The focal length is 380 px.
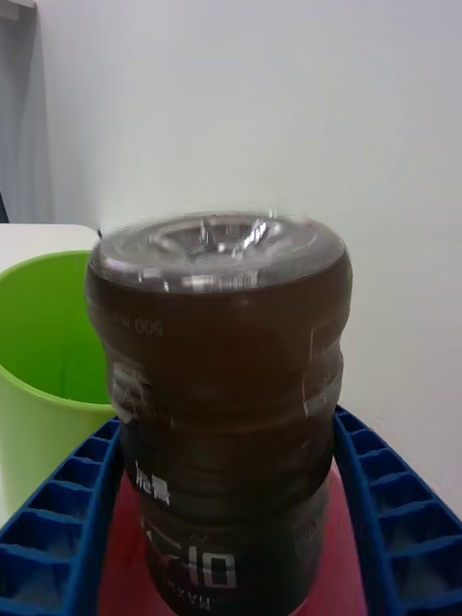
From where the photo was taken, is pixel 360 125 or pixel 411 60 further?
pixel 360 125

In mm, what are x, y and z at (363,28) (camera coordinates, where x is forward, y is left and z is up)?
(277, -101, 210)

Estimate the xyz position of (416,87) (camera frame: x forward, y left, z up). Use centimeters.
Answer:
(26.7, -13.5, 16.0)

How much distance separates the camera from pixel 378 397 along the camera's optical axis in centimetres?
34.3

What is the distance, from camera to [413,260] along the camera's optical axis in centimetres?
29.8

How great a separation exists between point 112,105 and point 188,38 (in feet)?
0.89

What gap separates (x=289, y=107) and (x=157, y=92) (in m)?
0.27

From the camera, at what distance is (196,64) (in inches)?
17.41

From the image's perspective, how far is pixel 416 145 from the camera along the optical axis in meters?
0.27

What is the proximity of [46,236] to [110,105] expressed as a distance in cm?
26.8

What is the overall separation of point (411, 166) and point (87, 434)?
28.8 cm

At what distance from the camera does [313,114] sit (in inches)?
12.65

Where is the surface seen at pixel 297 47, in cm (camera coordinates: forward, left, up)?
(32.0, -6.0, 22.5)

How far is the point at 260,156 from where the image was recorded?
374 mm

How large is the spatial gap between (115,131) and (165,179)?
0.21m

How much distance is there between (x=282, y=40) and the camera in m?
0.33

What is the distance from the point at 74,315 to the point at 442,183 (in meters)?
0.31

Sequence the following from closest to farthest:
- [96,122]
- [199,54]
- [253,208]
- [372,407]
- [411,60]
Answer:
[411,60] → [372,407] → [253,208] → [199,54] → [96,122]

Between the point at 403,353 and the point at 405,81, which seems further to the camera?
the point at 403,353

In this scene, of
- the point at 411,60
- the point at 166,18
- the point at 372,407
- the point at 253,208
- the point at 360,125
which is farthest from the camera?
the point at 166,18

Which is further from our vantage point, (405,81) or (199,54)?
(199,54)

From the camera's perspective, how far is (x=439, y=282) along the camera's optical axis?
289 mm

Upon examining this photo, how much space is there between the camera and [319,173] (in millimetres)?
333
